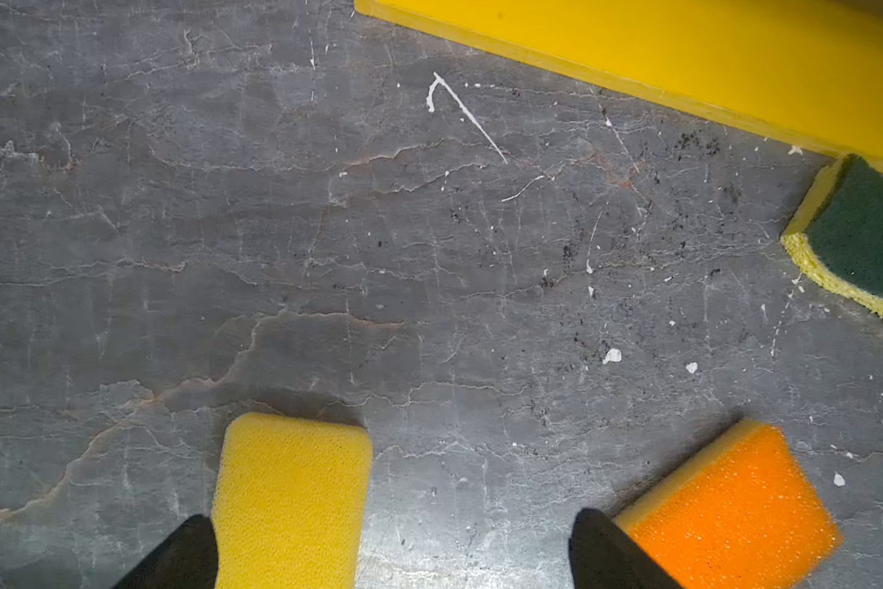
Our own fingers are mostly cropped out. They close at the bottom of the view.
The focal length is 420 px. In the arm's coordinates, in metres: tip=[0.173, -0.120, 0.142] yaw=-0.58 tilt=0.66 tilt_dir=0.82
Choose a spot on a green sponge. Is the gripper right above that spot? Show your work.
Green sponge: pixel (863, 239)
Spot straight below the gripper: (360, 463)
Gap right in the picture ≈ 0.307 m
Gap up in the picture ≈ 0.114 m
Picture right, in the arm's axes = (cos(yaw), sin(yaw)) = (cos(-0.58), sin(-0.58)) = (0.836, -0.548)
Picture up, in the arm's axes = (-sin(yaw), cos(yaw)) = (0.548, 0.836)
Move = gap right × picture right + gap up × picture up = 0.307 × (0.836, -0.548) + 0.114 × (0.548, 0.836) = (0.319, -0.073) m
Goal = tip + move = (0.173, -0.120) + (0.319, -0.073) = (0.492, -0.193) m
Length of the move = √(0.319² + (-0.073)²) = 0.327 m
Lined up (within 0.02 m)? 0.327 ≥ 0.02, so no
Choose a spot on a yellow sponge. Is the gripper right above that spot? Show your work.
Yellow sponge: pixel (289, 501)
Spot straight below the gripper: (360, 463)
Gap right in the picture ≈ -0.033 m
Gap up in the picture ≈ -0.015 m
Picture right, in the arm's axes = (cos(yaw), sin(yaw)) = (cos(-0.58), sin(-0.58)) = (0.836, -0.548)
Picture up, in the arm's axes = (-sin(yaw), cos(yaw)) = (0.548, 0.836)
Move = gap right × picture right + gap up × picture up = -0.033 × (0.836, -0.548) + (-0.015) × (0.548, 0.836) = (-0.036, 0.006) m
Goal = tip + move = (0.173, -0.120) + (-0.036, 0.006) = (0.137, -0.114) m
Length of the move = √((-0.036)² + 0.006²) = 0.036 m
Lined up (within 0.02 m)? 0.036 ≥ 0.02, so no
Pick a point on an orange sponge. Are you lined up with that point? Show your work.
Orange sponge: pixel (734, 525)
Spot straight below the gripper: (360, 463)
Gap right in the picture ≈ 0.200 m
Gap up in the picture ≈ -0.037 m
Picture right, in the arm's axes = (cos(yaw), sin(yaw)) = (cos(-0.58), sin(-0.58)) = (0.836, -0.548)
Picture up, in the arm's axes = (-sin(yaw), cos(yaw)) = (0.548, 0.836)
Move = gap right × picture right + gap up × picture up = 0.200 × (0.836, -0.548) + (-0.037) × (0.548, 0.836) = (0.147, -0.141) m
Goal = tip + move = (0.173, -0.120) + (0.147, -0.141) = (0.320, -0.261) m
Length of the move = √(0.147² + (-0.141)²) = 0.204 m
Lined up (within 0.02 m)? 0.204 ≥ 0.02, so no
